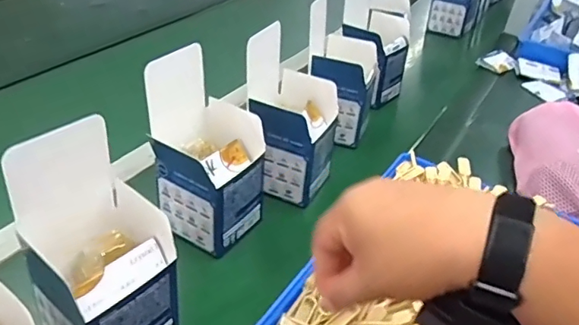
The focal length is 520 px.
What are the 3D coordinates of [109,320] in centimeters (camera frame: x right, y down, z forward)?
(-12.8, 11.2, 36.6)

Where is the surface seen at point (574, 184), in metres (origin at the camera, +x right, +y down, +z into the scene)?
(0.312, 0.024, 0.567)

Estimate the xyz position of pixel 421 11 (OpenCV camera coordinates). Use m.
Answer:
(0.290, -0.332, 1.137)

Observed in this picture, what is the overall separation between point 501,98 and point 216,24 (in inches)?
20.53

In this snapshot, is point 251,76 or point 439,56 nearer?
point 251,76

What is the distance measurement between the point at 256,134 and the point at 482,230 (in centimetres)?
28.8

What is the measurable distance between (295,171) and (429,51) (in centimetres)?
71.0

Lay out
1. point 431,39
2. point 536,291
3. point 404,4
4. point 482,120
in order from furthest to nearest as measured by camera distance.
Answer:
point 431,39 > point 404,4 > point 482,120 > point 536,291

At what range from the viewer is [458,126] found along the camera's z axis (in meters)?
0.82

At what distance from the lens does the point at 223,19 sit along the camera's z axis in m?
0.96

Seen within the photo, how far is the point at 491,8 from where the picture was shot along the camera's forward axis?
1356 millimetres

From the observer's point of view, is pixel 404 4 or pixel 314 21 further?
pixel 404 4

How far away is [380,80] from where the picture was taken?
0.80 m

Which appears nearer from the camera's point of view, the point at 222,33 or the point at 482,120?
the point at 482,120

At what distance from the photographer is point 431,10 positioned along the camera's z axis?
112.5 centimetres

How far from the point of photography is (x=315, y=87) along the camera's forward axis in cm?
61.0

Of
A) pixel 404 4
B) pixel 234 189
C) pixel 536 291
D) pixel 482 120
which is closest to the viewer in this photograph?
pixel 536 291

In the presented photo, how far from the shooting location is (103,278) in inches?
14.81

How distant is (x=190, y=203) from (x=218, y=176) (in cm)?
3.8

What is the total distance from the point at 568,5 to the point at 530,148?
0.68 meters

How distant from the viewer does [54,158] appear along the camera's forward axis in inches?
14.71

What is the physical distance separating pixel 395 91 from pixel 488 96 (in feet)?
0.53

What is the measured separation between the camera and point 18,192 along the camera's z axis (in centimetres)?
35.7
